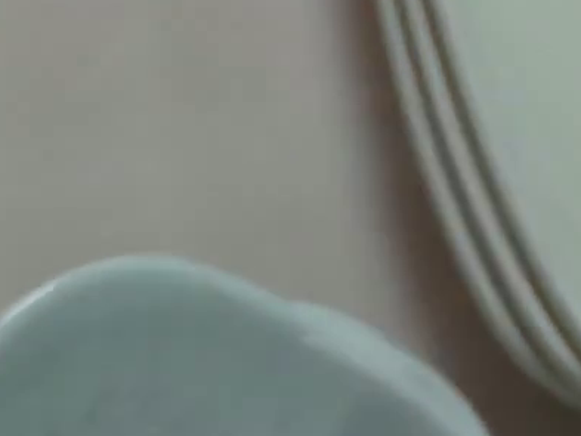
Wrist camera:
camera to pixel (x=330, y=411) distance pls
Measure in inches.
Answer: about 9.0 in
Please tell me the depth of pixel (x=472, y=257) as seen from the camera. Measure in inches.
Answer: about 10.8 in
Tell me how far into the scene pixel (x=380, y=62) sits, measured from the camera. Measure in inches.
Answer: about 12.1 in
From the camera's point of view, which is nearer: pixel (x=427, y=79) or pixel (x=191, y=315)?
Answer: pixel (x=191, y=315)
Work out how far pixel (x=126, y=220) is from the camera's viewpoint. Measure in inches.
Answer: about 10.8 in
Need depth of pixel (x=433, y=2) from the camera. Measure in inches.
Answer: about 11.2 in
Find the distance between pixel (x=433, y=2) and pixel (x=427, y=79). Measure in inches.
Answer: about 0.7 in
